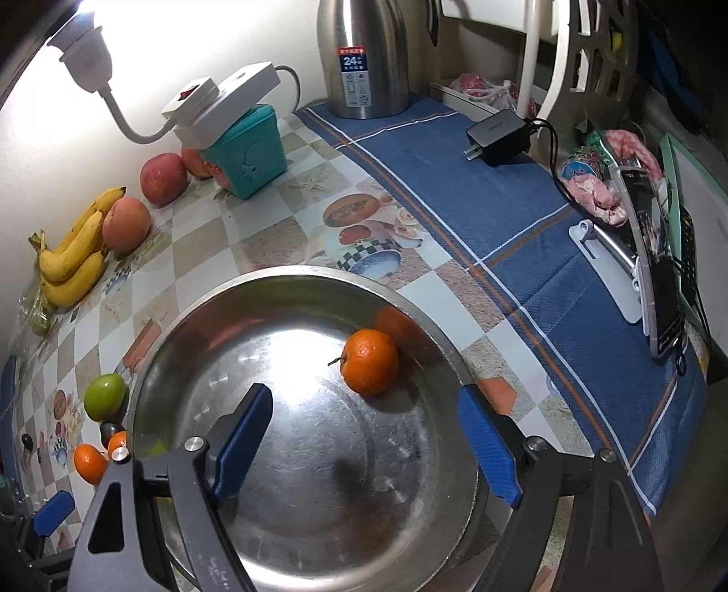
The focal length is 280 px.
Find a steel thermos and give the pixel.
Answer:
(364,59)

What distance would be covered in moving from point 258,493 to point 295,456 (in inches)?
1.54

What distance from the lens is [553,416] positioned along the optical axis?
14.5 centimetres

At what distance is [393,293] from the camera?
0.532 ft

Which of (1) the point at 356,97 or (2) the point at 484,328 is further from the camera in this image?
(1) the point at 356,97

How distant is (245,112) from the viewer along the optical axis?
20.1 cm

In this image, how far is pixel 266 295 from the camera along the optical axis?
0.186 meters

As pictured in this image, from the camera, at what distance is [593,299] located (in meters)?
0.179

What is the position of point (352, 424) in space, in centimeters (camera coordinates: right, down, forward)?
(-0.6, 6.8, 16.3)

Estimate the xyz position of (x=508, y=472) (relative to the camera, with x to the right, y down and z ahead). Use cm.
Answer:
(4.0, 4.4, 6.0)

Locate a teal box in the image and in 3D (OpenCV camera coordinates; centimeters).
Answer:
[248,155], at (-11.5, -15.9, 23.2)

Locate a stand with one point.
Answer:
(613, 277)

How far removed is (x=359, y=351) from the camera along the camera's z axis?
14.9 cm

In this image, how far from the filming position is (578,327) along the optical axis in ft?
0.559

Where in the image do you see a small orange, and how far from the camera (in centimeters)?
(369, 362), 14.7 centimeters

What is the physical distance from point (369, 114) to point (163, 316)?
366mm

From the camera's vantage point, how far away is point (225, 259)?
0.755 ft

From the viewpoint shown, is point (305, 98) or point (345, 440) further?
point (305, 98)

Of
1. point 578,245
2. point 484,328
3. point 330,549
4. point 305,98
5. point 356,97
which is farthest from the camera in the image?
point 305,98

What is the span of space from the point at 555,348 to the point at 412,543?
0.532 ft

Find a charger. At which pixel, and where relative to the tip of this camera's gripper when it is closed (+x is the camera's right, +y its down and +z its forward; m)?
[498, 135], offset (0.145, -0.228, 0.099)

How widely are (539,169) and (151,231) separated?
1.634 ft
